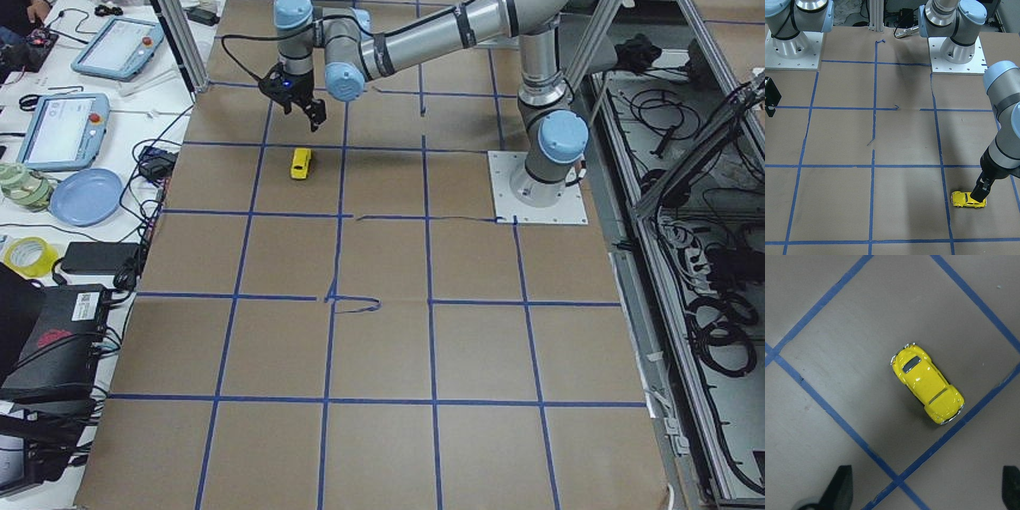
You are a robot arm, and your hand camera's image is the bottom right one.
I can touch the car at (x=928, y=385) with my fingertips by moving 0.013 meters to the right, 0.040 meters up and 0.144 meters forward.
